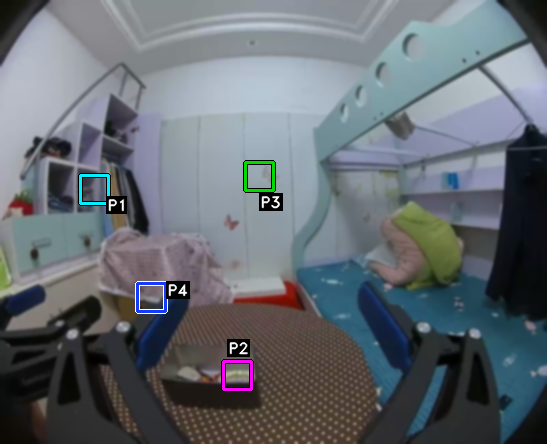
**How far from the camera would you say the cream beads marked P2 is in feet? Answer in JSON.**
{"answer_ft": 1.0}

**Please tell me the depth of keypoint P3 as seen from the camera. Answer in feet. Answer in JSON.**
{"answer_ft": 5.6}

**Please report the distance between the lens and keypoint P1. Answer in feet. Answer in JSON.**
{"answer_ft": 3.3}

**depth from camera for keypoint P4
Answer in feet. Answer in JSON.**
{"answer_ft": 3.2}

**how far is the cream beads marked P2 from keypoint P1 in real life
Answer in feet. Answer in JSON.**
{"answer_ft": 4.6}

